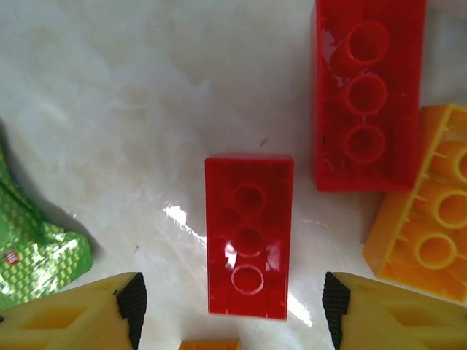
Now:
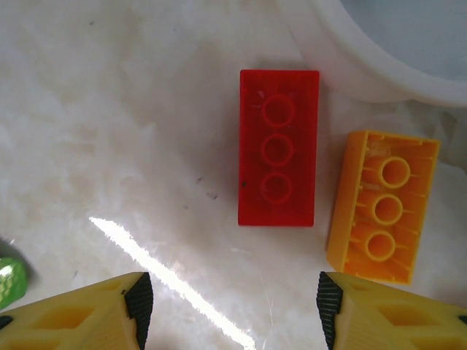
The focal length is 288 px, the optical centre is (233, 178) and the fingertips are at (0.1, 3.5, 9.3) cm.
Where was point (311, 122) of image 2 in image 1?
[412, 55]
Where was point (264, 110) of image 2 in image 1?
[348, 44]
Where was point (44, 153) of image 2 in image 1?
[96, 122]
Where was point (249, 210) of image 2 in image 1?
[329, 173]
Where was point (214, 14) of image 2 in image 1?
out of view
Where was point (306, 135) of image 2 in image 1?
[404, 73]
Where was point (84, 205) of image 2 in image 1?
[140, 176]
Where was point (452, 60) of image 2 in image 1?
out of view
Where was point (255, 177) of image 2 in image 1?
[335, 132]
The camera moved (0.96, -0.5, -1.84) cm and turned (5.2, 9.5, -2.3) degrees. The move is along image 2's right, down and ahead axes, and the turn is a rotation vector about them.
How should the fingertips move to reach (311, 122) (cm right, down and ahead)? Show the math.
Same point in image 1: (412, 55)
Lens distortion: small
Corrected for the turn = (412, 55) rotated by (-5.2, -9.5, 2.3) degrees = (351, 99)
Shift in x = 351 − 311 = 40 px
Pixels from centre = 351 − 233 = 118 px
Depth = (focal length × move right − pixels from centre × move ahead) / shift = (288 × 0.96 − 118 × (-1.84)) / 40 = (276.48 − (-217.12)) / 40 = 493.6 / 40 = 12.3 cm
Right of the camera = (x − centre x) × depth / focal length = (311 − 233) × 12.3 / 288 = 3.3 cm
Down from the camera = (y − centre y) × depth / focal length = (122 − 178) × 12.3 / 288 = -2.4 cm
From the fingertips = (right, down, depth) − fingertips = (3.3, -2.4, 12.3) − (0.1, 3.5, 9.3) = (3.2, -5.9, 3.0) cm
Between the fingers? no
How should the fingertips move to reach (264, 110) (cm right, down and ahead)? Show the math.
Same point in image 1: (348, 44)
Lens distortion: small
Corrected for the turn = (348, 44) rotated by (-5.2, -9.5, 2.3) degrees = (297, 84)
Shift in x = 297 − 264 = 33 px
Pixels from centre = 297 − 233 = 64 px
Depth = (focal length × move right − pixels from centre × move ahead) / shift = (288 × 0.96 − 64 × (-1.84)) / 33 = (276.48 − (-117.76)) / 33 = 394.24 / 33 = 11.9 cm
Right of the camera = (x − centre x) × depth / focal length = (264 − 233) × 11.9 / 288 = 1.3 cm
Down from the camera = (y − centre y) × depth / focal length = (110 − 178) × 11.9 / 288 = -2.8 cm
From the fingertips = (right, down, depth) − fingertips = (1.3, -2.8, 11.9) − (0.1, 3.5, 9.3) = (1.2, -6.3, 2.6) cm
Between the fingers? no
